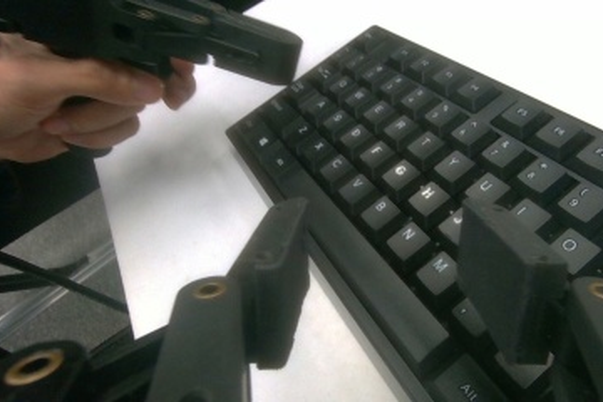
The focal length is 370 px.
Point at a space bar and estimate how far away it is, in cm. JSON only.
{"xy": [417, 334], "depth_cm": 12.6}
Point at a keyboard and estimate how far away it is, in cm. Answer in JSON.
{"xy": [394, 136], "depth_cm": 18.1}
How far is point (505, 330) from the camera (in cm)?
7.5
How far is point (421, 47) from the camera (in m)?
0.219
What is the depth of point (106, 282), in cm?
109.1
